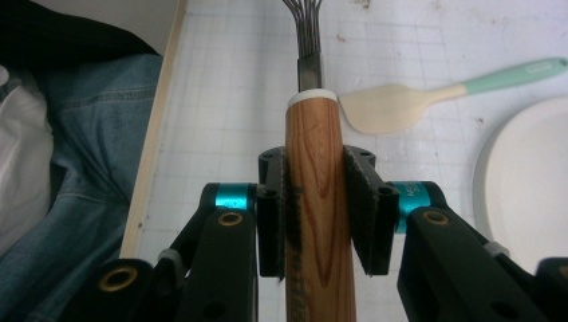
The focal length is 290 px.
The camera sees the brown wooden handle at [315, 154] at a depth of 8.2 cm.
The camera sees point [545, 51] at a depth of 26.5 cm.
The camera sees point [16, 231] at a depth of 24.6 cm.
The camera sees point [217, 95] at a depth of 23.9 cm.
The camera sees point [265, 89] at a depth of 24.3 cm.
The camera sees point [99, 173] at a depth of 29.4 cm.
